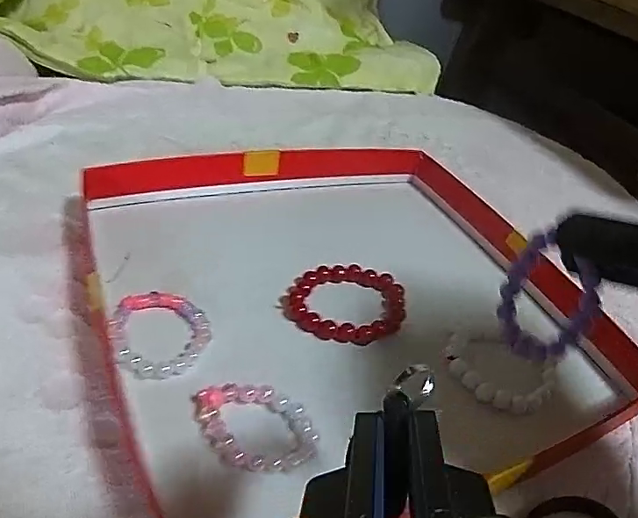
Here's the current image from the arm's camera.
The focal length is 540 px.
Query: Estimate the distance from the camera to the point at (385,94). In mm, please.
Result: 681 millimeters
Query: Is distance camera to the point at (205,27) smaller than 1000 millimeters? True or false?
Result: true
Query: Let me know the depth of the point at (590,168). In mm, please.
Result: 626 millimeters
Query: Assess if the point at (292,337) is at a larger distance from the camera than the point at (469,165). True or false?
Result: false
